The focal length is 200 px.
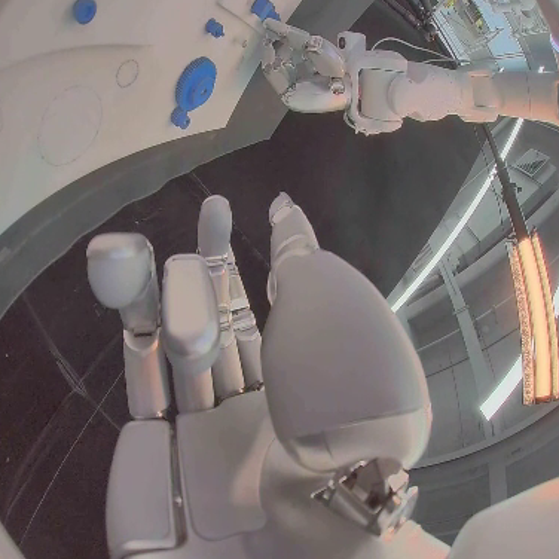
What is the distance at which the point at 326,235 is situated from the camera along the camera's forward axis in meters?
0.994

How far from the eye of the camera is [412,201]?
0.887 metres

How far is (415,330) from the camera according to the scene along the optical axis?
245.7 centimetres

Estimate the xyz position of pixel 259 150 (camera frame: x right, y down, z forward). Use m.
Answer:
(-0.091, -0.463, 0.828)

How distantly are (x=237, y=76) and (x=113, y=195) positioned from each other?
24.6cm

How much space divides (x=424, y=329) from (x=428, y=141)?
7.556 feet

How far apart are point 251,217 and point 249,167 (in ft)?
0.666

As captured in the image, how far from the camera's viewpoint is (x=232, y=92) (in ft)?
0.961

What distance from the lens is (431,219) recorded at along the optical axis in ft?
3.030

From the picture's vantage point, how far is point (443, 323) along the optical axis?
207.2 cm

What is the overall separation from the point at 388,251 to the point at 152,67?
115.3 centimetres

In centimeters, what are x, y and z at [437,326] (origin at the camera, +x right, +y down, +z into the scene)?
(208.6, 51.5, 214.2)

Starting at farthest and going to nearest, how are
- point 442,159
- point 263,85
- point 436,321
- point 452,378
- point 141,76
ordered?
1. point 436,321
2. point 452,378
3. point 442,159
4. point 263,85
5. point 141,76

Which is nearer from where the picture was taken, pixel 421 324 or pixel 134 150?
pixel 134 150

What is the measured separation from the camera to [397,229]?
95.6cm

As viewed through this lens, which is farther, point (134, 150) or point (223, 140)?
point (223, 140)

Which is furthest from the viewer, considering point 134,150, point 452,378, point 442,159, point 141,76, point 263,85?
point 452,378

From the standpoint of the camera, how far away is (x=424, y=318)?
93.29 inches

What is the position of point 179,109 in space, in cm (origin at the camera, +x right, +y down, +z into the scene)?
(-13.2, -17.7, 20.5)

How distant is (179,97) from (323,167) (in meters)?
0.777

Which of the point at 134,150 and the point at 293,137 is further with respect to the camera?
the point at 293,137

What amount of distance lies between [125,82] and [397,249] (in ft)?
3.953

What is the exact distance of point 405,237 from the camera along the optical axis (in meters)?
0.976
